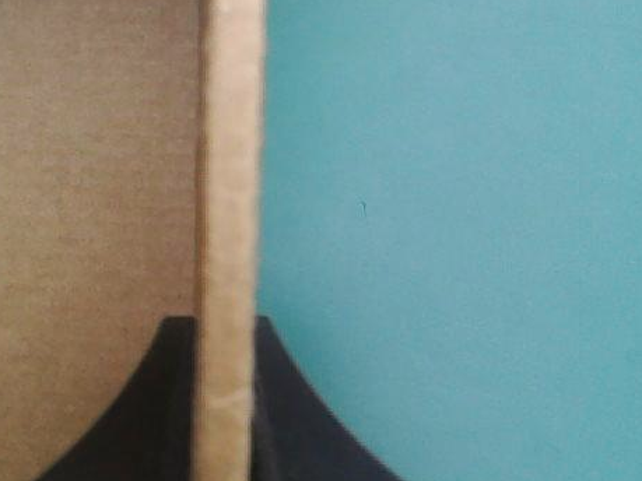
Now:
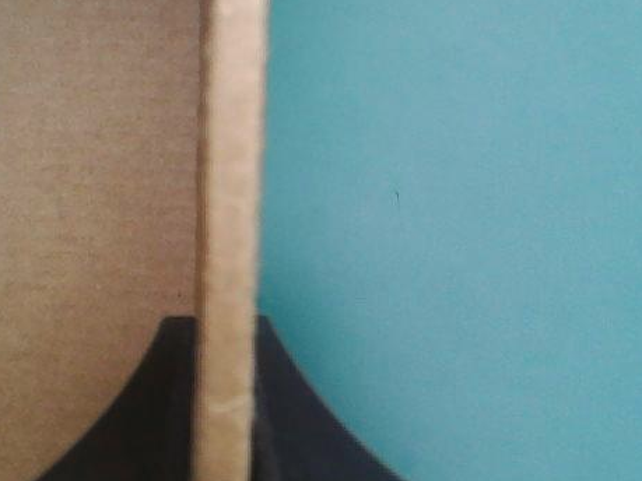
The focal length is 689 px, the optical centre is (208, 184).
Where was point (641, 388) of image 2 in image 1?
[587, 382]
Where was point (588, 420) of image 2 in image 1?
[539, 412]
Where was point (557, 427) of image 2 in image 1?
[511, 419]
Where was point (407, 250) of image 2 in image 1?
[374, 257]
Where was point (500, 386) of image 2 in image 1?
[458, 382]
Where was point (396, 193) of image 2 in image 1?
[363, 205]
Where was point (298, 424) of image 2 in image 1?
on the gripper
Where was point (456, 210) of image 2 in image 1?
[418, 220]
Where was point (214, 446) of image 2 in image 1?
moved
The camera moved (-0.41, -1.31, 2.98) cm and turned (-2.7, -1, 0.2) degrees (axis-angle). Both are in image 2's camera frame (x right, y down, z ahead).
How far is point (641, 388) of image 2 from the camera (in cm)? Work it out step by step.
Same point in image 1: (587, 382)
Lens distortion: small
Without the rotation = (587, 382) rotated by (2.7, 1, -0.2) degrees = (599, 348)
Disparity in x = 599 - 641 = -42 px
Pixels from centre = 599 - 208 = 391 px
Depth = (focal length · move right - pixels from centre · move ahead) / disparity = (689 · (-0.41) - 391 · 2.98) / (-42) = (-282.49 - 1165.18) / (-42) = -1447.67 / (-42) = 34.5 cm
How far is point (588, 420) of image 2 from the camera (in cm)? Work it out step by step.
Same point in image 1: (539, 412)
Lens distortion: small
Without the rotation = (539, 412) rotated by (2.7, 1, -0.2) degrees = (550, 377)
Disparity in y = 377 - 420 = -43 px
Pixels from centre = 377 - 184 = 193 px
Depth = (focal length · move down - pixels from centre · move ahead) / disparity = (689 · (-1.31) - 193 · 2.98) / (-43) = (-902.59 - 575.14) / (-43) = -1477.73 / (-43) = 34.4 cm
